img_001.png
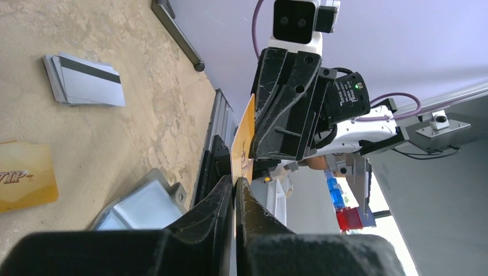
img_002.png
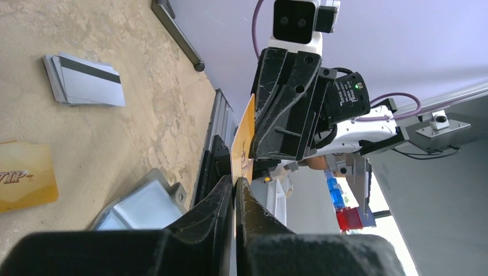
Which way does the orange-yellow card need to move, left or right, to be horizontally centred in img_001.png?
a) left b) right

b) right

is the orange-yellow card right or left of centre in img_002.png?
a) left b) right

a) left

